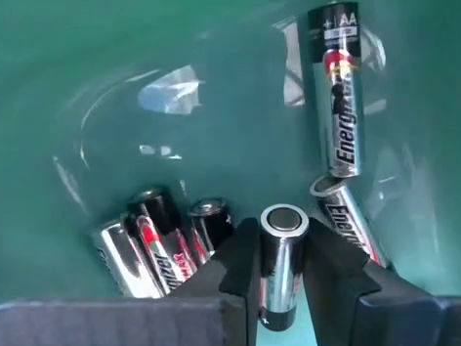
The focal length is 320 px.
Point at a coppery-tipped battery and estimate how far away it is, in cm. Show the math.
Location: (208, 213)
Edge pixels: (192, 234), (231, 224)
Apparent size = √((231 - 192)² + (234 - 224)²) = 40 px
True size ≈ 1.3 cm
Depth = focal length × true size / apparent size = 320 × 1.3 / 40 = 10.4 cm
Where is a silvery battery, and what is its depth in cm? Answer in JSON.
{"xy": [119, 249], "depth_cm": 10.1}
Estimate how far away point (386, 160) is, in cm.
10.9
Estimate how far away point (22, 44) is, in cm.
9.0
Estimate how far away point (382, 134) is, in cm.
10.6
